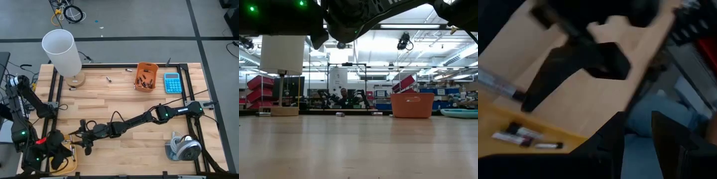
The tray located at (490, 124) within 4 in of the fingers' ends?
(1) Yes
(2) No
(2)
